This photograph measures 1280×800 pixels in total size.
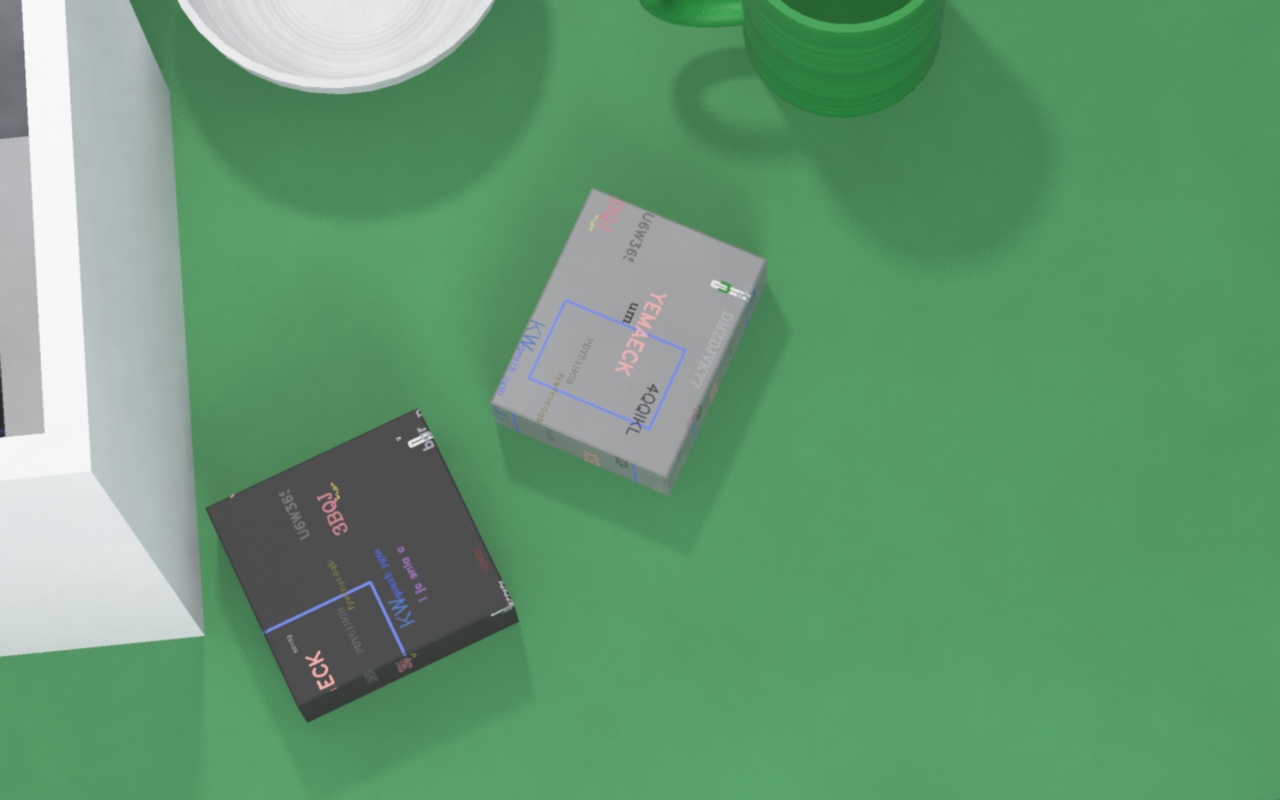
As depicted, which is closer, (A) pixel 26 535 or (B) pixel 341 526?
(A) pixel 26 535

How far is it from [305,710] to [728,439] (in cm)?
17.4

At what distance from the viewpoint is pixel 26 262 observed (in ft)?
4.305

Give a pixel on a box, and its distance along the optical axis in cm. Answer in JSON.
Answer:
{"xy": [362, 565], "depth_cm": 125.0}

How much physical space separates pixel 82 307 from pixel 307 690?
208mm

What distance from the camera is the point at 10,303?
130.8 cm

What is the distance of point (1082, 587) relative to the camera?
1270 millimetres

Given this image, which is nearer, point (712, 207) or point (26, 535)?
point (26, 535)

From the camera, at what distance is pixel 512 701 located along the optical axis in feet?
4.153

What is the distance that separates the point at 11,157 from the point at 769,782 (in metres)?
0.350

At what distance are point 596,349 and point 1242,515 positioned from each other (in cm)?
22.9

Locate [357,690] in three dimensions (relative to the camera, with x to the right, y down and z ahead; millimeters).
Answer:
(-95, 98, 1256)

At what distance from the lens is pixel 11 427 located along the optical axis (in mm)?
1296

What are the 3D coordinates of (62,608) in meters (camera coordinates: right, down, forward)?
(-0.189, 0.068, 1.219)

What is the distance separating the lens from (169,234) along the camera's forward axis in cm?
129.1

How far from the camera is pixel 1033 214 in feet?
4.288

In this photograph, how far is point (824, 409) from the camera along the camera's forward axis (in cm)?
129.0
